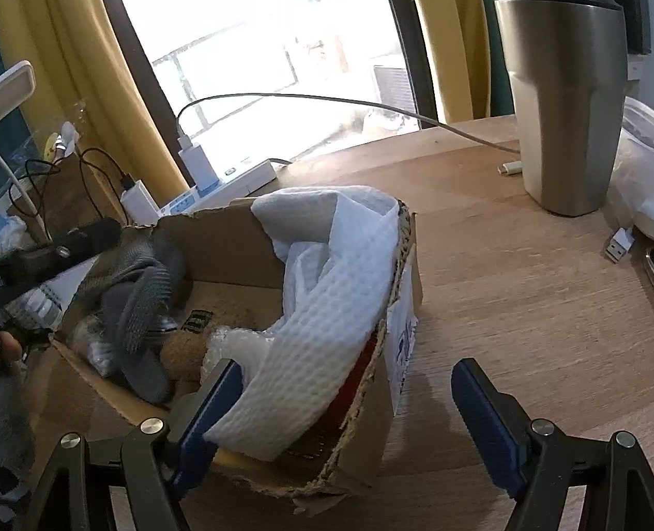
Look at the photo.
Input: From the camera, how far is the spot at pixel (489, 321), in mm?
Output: Depth: 154 mm.
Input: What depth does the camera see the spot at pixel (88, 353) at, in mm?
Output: Approximately 163 mm.
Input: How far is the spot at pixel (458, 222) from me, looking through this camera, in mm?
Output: Close to 215 mm.
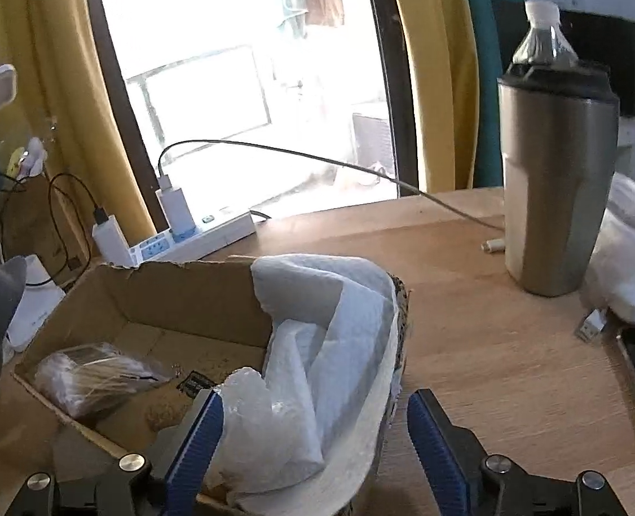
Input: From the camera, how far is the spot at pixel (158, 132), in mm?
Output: Depth: 1818 mm.
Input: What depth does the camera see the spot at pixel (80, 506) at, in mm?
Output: Approximately 51 mm.
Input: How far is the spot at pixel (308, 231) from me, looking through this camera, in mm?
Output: Close to 384 mm.
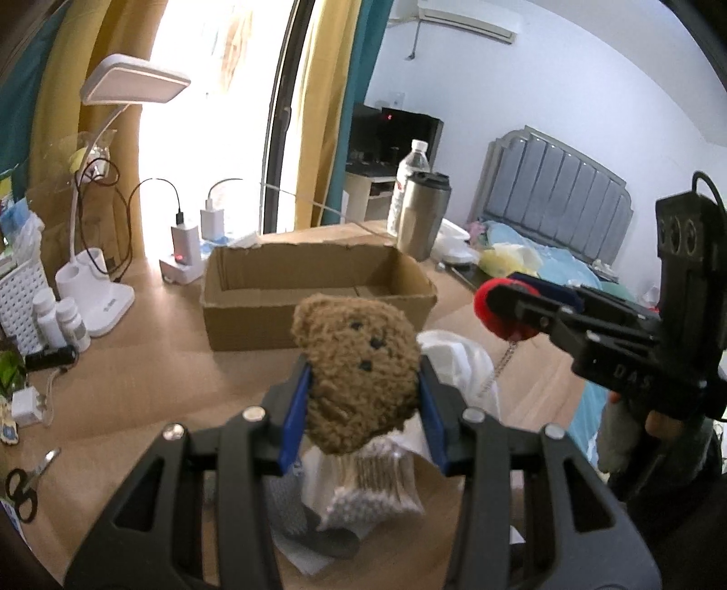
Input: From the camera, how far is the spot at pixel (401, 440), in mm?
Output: Depth: 189 mm.
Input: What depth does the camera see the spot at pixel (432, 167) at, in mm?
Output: Approximately 1896 mm.
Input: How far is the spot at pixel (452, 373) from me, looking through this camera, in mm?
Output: Close to 215 mm.
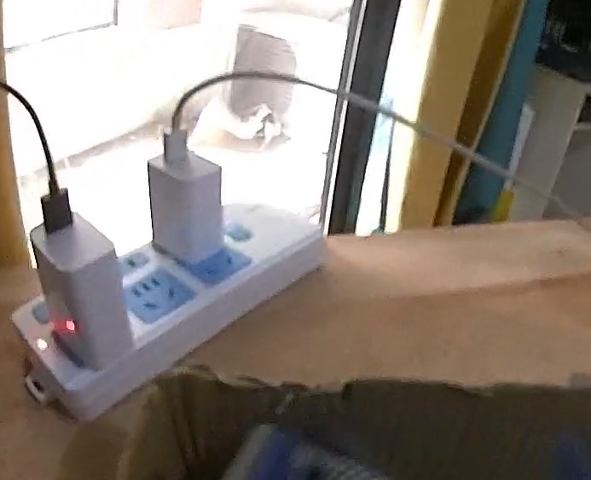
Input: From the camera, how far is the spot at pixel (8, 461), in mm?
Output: Depth: 205 mm.
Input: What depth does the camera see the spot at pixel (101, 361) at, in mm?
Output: Approximately 222 mm.
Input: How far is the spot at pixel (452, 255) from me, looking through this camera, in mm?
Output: Close to 363 mm.
